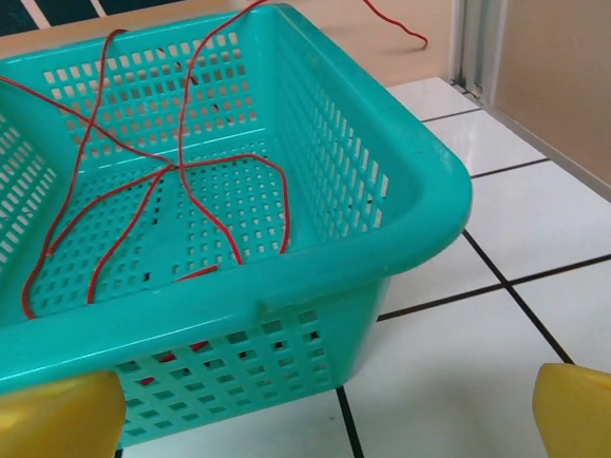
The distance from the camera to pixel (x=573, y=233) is 244 millimetres.
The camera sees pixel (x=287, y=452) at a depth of 167 millimetres.
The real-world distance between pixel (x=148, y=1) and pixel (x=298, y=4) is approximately 147 millimetres.
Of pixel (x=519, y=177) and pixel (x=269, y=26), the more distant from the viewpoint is pixel (x=269, y=26).
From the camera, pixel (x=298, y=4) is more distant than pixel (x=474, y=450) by 273 millimetres.
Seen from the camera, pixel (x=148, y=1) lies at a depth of 407 millimetres.
